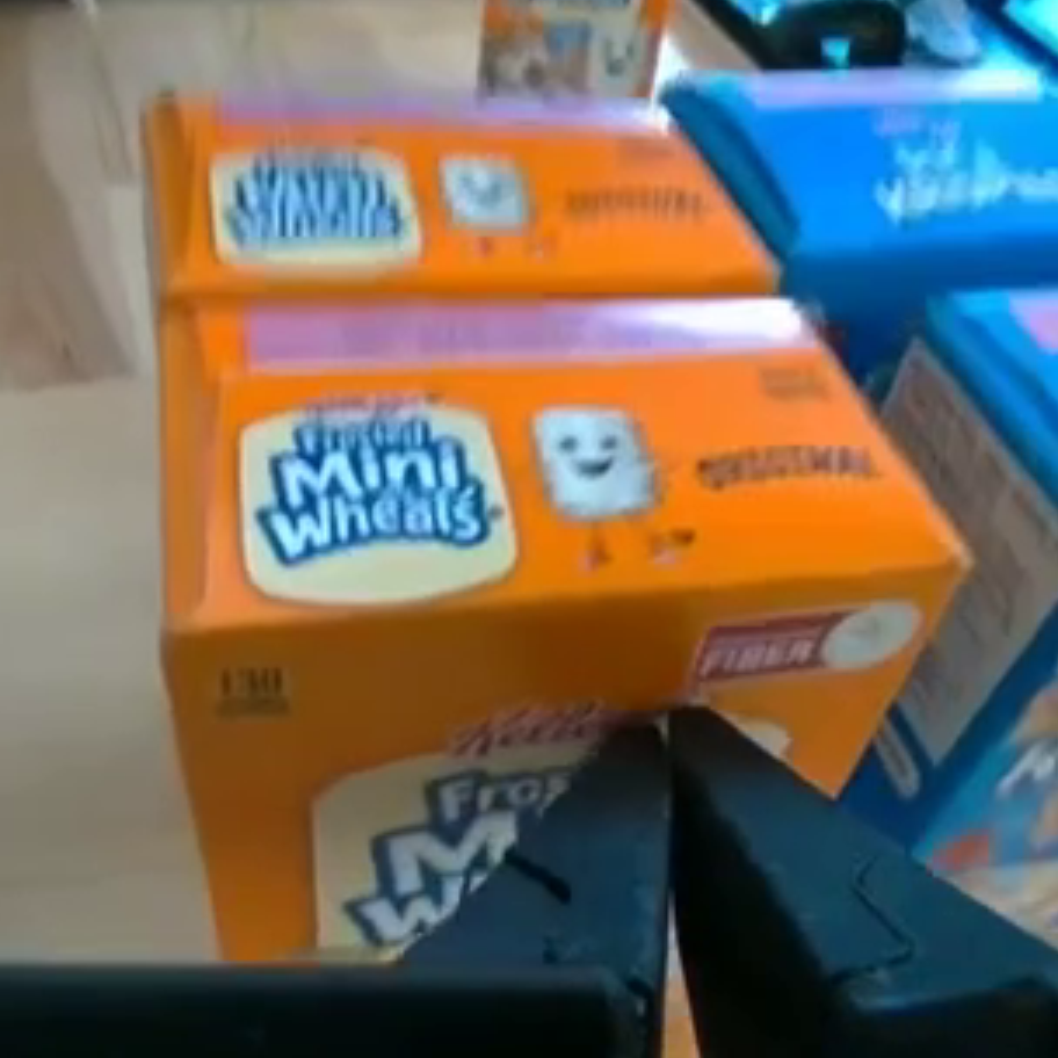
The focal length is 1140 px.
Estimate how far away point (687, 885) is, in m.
0.09
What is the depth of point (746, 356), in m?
0.12
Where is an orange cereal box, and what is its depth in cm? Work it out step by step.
Location: (548, 520)
Opposite edges: (168, 632), (926, 623)
Size in the image = sqrt((926 - 168)^2 + (632 - 623)^2) = 758 px
True size: about 6.8 cm
Distance from the camera = focal length * true size / size in the image = 1140 * 6.8 / 758 = 10.2 cm
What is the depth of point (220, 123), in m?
0.14
